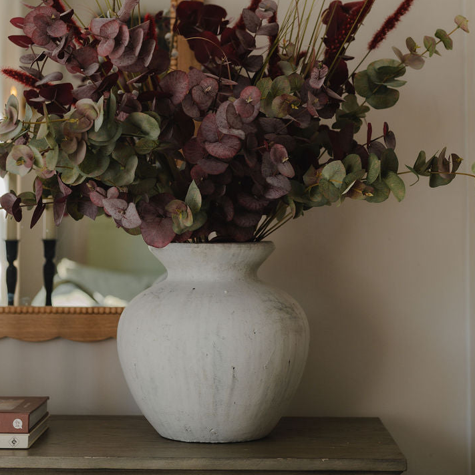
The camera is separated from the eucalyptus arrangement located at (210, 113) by 154 cm.
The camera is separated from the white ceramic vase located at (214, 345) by 156 cm.
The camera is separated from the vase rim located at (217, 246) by 162 cm.
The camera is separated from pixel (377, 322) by 188 cm.
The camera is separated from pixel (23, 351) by 191 cm.
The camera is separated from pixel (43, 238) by 189 cm.
